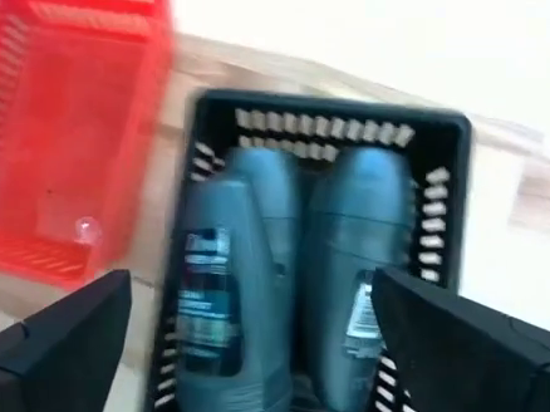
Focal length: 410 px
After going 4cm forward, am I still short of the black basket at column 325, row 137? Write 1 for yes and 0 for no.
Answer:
1
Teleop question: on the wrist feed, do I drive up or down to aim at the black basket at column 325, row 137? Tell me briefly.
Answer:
Move the hand up.
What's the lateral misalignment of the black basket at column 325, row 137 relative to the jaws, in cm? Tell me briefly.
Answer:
It's 3.5cm right.
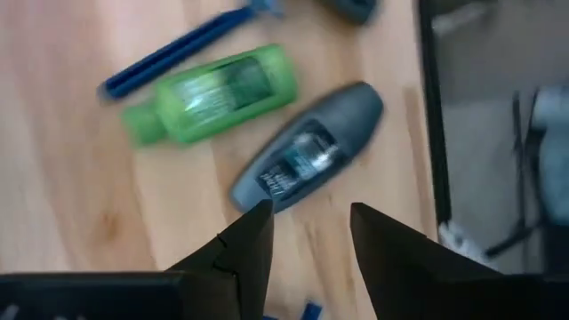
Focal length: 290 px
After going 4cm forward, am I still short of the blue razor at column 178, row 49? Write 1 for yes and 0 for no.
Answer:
1
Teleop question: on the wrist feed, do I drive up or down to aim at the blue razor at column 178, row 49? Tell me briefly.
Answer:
Move the hand up.
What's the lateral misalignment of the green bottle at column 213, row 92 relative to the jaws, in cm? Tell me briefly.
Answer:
It's 5.0cm left.
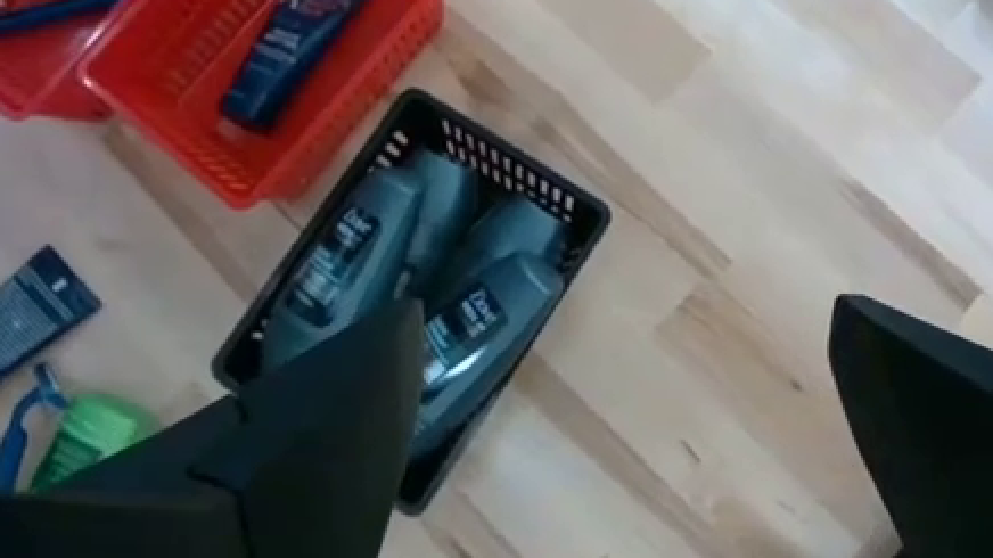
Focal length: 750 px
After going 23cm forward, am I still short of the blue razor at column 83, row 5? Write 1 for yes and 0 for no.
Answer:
1
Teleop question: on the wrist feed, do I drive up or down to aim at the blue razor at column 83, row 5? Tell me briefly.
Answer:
Move the hand up.
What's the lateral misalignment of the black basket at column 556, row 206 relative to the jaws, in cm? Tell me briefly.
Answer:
It's 1.9cm left.
